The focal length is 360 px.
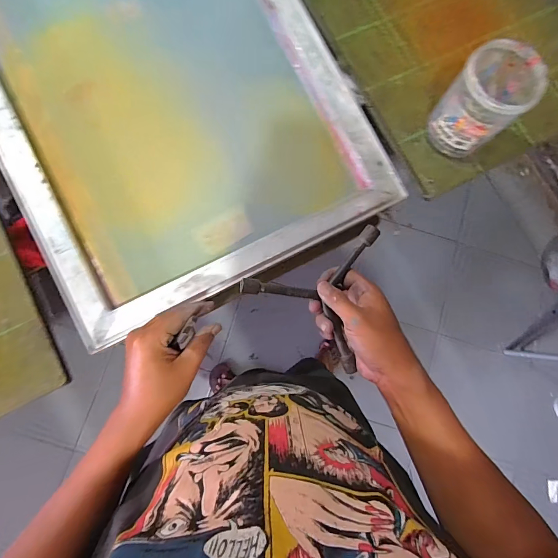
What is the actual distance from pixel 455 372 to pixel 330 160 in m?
1.277

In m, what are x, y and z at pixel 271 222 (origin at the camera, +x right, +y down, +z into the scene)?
(-0.011, -0.082, 0.515)

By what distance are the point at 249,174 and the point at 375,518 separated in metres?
0.433

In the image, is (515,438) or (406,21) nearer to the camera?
(406,21)

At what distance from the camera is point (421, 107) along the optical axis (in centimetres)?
55.7

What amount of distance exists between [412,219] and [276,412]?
131.6 centimetres

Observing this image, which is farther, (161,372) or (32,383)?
(32,383)

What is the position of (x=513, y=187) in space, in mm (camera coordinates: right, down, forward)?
(1045, -410, 1575)

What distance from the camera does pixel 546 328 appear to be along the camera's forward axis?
153.2 cm

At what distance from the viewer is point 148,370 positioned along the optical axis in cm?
33.7

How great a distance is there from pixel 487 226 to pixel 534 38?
100.8cm

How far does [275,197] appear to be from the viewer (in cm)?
51.8

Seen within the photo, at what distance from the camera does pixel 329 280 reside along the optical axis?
0.381 m

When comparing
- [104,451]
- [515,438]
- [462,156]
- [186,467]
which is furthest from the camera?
[515,438]

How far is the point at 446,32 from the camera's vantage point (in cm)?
58.2

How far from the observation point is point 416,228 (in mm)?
1478

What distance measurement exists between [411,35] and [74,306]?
659mm

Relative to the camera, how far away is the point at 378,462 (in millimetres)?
352

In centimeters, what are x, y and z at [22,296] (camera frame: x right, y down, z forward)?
(-35.0, 2.4, 49.0)

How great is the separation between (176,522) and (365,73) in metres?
0.632

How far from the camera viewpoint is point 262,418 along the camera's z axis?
1.117 ft

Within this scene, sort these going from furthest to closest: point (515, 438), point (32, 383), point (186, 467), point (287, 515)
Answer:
point (515, 438)
point (32, 383)
point (186, 467)
point (287, 515)
